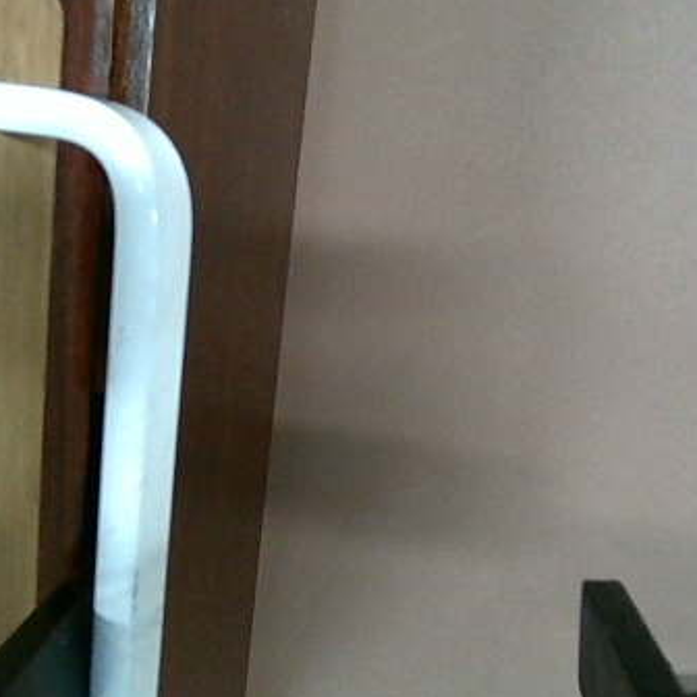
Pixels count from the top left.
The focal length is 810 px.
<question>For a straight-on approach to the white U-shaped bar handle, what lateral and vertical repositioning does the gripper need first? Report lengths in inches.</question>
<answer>left: 1.1; up: 3.6</answer>
